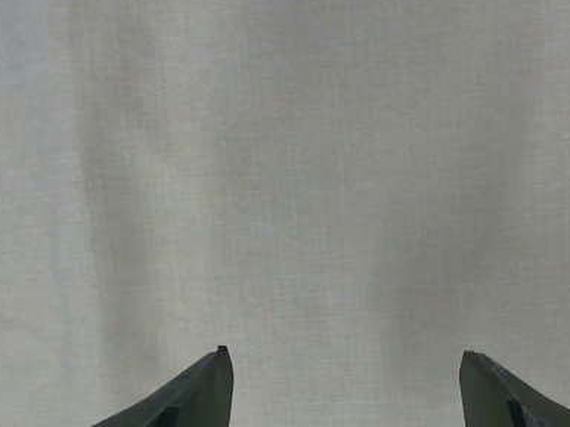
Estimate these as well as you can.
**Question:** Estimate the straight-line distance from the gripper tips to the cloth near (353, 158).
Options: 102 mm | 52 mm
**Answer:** 102 mm

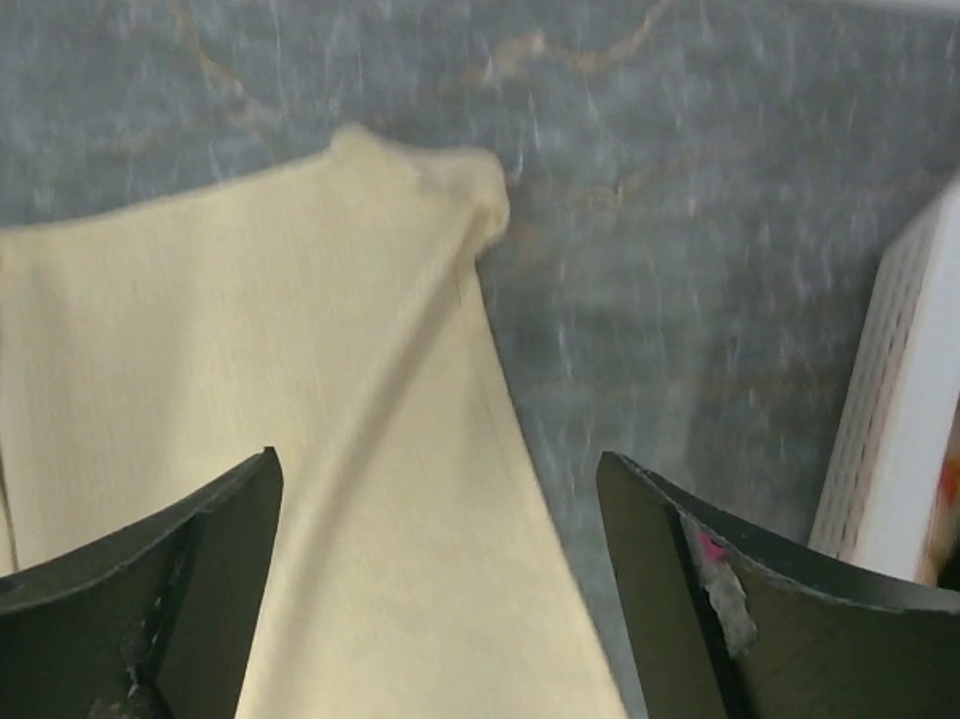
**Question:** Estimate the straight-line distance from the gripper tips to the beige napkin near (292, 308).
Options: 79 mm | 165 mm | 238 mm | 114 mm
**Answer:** 165 mm

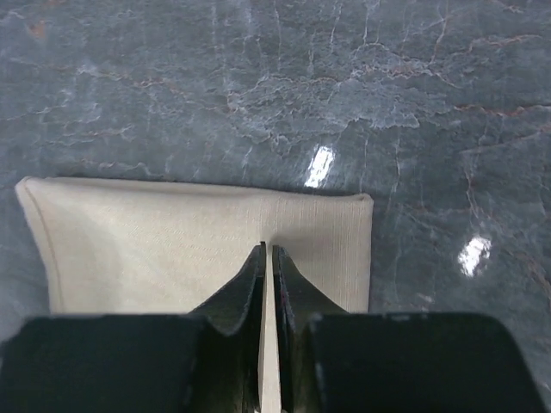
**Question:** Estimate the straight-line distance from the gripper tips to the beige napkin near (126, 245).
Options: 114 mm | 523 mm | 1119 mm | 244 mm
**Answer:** 114 mm

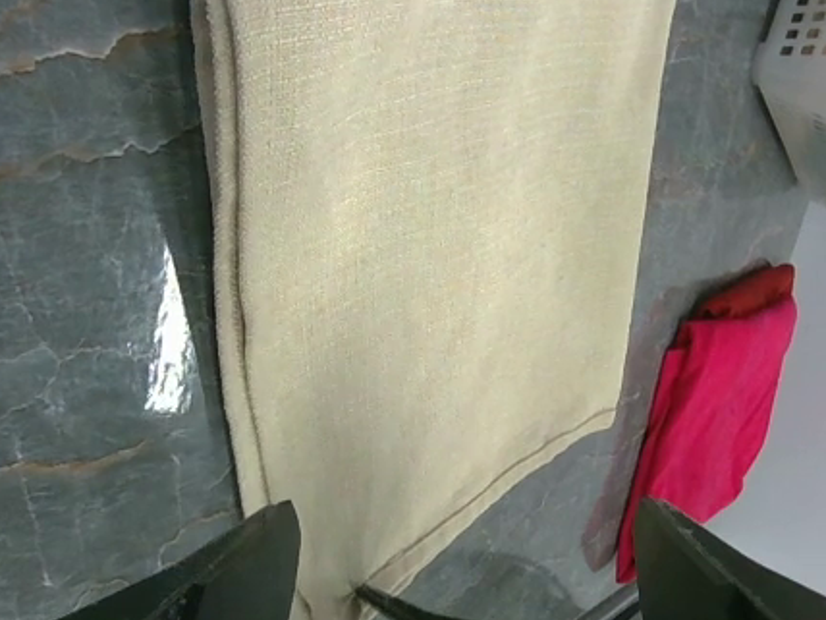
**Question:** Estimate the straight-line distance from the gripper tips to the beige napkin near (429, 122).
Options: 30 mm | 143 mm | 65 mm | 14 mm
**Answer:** 143 mm

